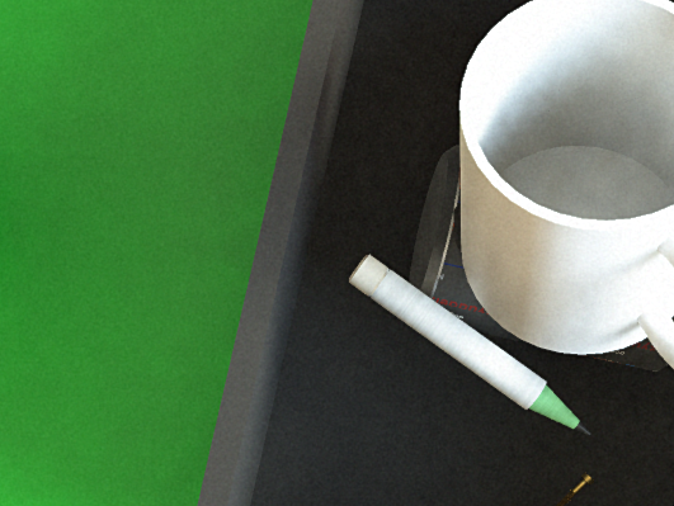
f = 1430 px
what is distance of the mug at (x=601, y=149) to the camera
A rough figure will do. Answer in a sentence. I'd estimate 21 inches.
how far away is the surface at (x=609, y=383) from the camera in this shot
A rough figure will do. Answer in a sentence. I'd estimate 25 inches.
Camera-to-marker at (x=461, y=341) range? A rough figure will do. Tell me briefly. 22 inches, roughly.
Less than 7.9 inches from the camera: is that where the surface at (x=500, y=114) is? Nope
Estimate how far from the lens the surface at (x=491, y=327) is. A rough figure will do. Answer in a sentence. The surface at (x=491, y=327) sits about 23 inches away.
